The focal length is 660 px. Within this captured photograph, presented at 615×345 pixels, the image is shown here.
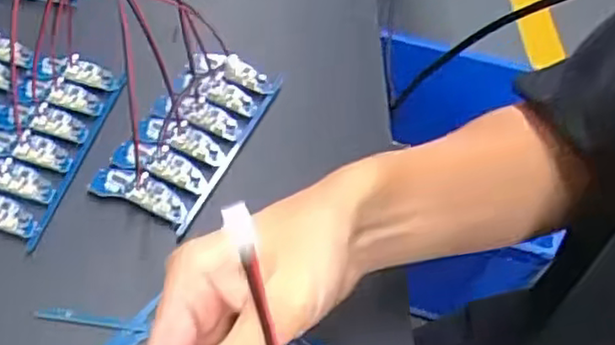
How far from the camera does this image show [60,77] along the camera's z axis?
44.6 centimetres

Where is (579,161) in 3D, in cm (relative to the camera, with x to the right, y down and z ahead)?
(13.7, -0.7, 37.5)

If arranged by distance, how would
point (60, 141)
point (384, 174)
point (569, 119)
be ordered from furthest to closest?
point (60, 141)
point (569, 119)
point (384, 174)

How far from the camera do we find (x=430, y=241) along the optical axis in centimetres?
36.1

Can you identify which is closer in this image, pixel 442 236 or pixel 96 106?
pixel 442 236

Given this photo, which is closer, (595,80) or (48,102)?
(595,80)

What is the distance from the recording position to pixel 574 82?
38.2cm

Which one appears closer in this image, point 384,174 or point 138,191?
point 384,174

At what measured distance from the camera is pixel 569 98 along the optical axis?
38.1 cm

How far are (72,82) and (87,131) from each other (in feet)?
0.154

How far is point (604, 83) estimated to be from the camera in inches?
14.15

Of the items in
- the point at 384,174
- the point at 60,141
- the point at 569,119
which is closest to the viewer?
the point at 384,174

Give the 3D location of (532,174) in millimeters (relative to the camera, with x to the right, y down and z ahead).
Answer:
(117, 0, 381)

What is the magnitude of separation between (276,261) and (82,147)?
20.3 cm

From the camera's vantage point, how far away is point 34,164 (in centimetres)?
40.3

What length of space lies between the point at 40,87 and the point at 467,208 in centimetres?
29.1

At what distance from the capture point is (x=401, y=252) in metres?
0.349

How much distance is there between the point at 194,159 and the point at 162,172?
0.081 ft

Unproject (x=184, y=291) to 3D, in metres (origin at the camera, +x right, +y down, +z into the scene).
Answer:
(-0.052, 0.050, 0.273)

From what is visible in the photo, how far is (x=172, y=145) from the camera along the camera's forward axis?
0.434 metres

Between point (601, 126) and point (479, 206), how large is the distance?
0.226ft

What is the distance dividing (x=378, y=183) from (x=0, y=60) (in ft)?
0.970

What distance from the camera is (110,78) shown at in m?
0.459
